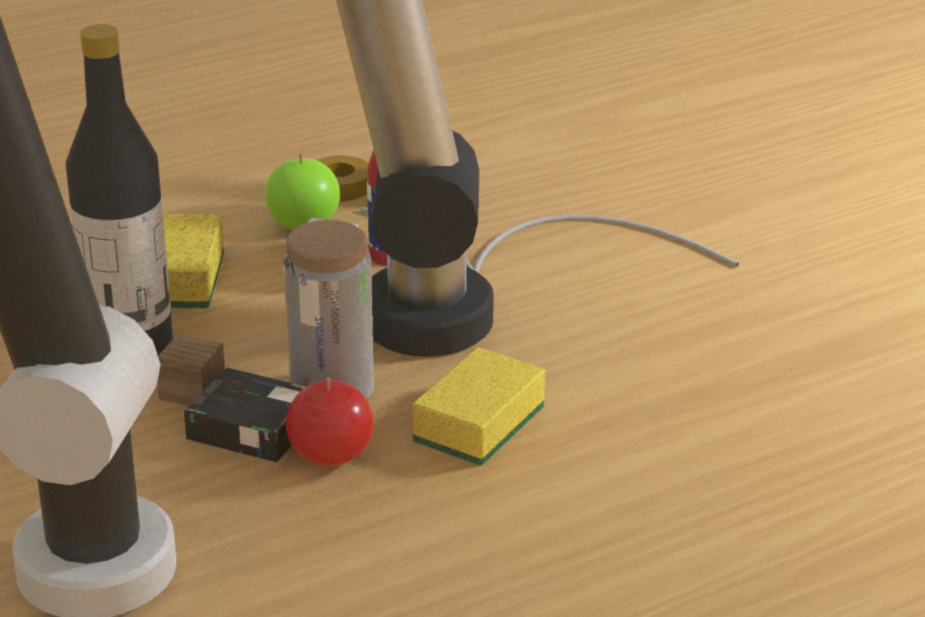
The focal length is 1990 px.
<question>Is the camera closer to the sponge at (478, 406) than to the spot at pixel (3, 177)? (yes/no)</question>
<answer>no</answer>
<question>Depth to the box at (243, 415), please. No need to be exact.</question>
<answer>around 5 feet</answer>
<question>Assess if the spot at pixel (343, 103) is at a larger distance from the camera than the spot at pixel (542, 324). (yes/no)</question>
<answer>yes</answer>
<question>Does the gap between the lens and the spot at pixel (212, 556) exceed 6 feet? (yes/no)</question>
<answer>no</answer>
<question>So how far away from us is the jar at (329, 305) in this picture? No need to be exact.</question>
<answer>around 5 feet</answer>
